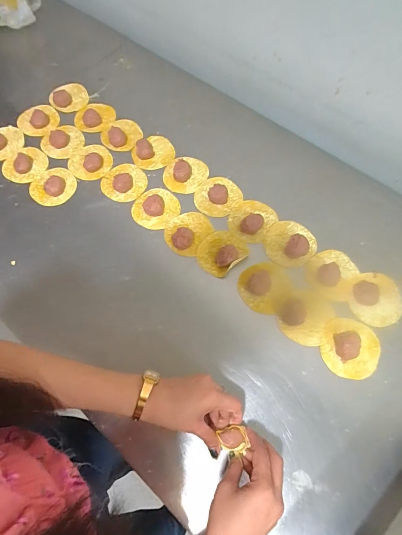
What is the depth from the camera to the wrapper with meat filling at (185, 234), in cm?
51.9
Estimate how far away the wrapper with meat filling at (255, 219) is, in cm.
52.8
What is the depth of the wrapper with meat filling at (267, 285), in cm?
47.9
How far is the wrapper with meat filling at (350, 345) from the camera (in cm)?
43.7
